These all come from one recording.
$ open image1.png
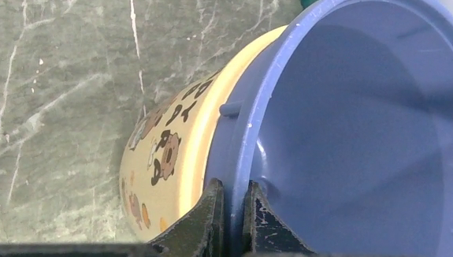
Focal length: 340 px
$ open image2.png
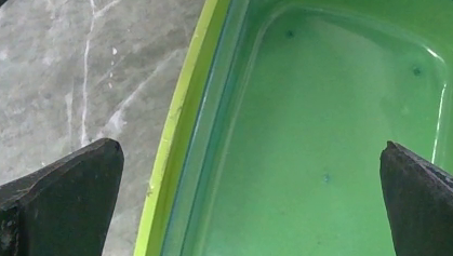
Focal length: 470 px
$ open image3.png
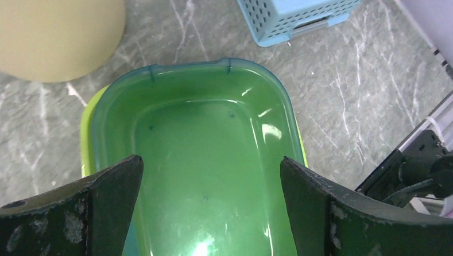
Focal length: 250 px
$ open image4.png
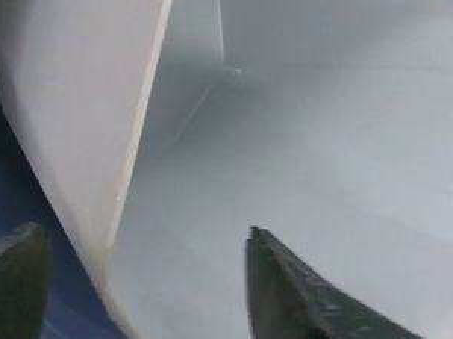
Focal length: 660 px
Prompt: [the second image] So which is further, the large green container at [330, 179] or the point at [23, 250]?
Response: The large green container at [330, 179].

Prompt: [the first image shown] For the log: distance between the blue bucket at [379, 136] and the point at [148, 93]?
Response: 26.7 cm.

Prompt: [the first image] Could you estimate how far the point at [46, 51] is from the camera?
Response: 36.5 cm.

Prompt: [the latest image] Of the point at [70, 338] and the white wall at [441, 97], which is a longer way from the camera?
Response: The white wall at [441, 97].

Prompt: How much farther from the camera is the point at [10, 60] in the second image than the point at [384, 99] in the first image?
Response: 14.9 cm.

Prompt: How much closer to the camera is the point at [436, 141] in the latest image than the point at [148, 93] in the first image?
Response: 14.0 cm.

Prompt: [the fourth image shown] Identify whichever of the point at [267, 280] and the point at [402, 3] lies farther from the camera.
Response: The point at [402, 3].

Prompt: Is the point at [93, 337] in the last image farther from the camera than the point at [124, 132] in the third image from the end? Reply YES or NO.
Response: NO.

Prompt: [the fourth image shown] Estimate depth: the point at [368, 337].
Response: 8.6 cm.

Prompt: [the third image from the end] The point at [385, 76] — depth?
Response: 42.7 cm.

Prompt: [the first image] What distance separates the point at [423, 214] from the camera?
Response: 25.7 cm.

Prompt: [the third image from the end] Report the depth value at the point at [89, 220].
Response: 12.8 cm.

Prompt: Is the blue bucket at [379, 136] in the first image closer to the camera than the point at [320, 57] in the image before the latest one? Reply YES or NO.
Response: YES.

